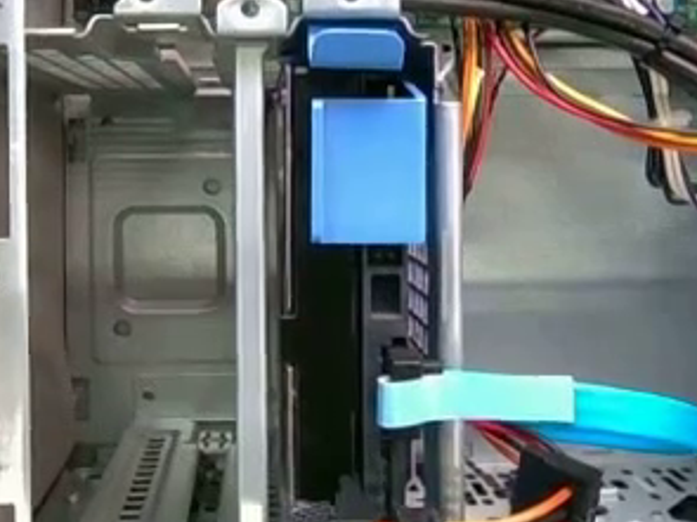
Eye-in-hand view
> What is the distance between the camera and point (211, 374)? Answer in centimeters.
32.3 centimeters.
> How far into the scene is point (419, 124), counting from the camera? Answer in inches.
6.6 inches.
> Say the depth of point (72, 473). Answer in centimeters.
30.1 centimeters.
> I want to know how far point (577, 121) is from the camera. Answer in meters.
0.332 meters.
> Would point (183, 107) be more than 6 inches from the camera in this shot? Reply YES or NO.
YES.
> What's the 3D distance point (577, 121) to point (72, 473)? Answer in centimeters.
20.8 centimeters.
